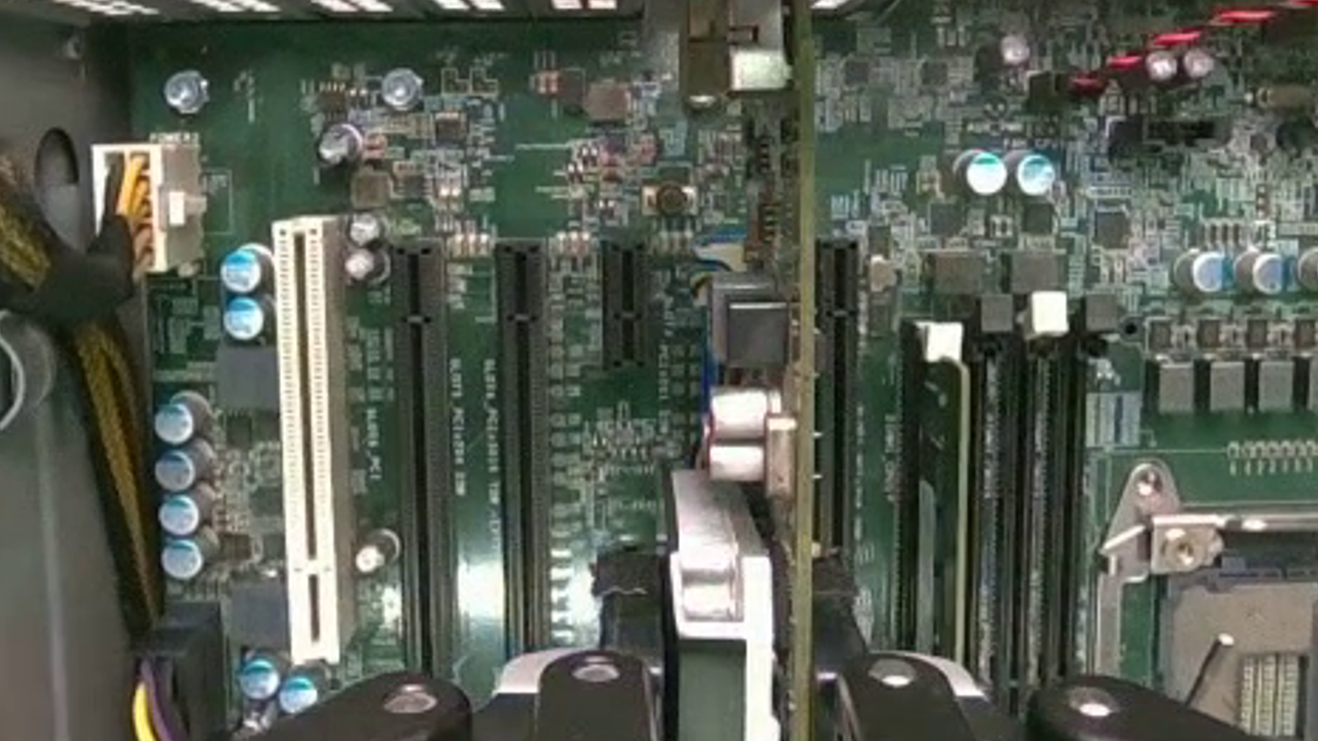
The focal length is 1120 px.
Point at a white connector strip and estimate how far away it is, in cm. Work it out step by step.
Position in the image: (306, 244)
Edges: (306, 219), (324, 660)
Span in the image = √((324 − 306)² + (660 − 219)²) = 441 px
True span ≈ 8.5 cm
Depth = focal length × true span / span in the image = 1120 × 8.5 / 441 = 21.6 cm
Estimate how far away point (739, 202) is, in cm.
22.2
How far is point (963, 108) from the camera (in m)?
0.222
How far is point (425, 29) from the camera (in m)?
0.217
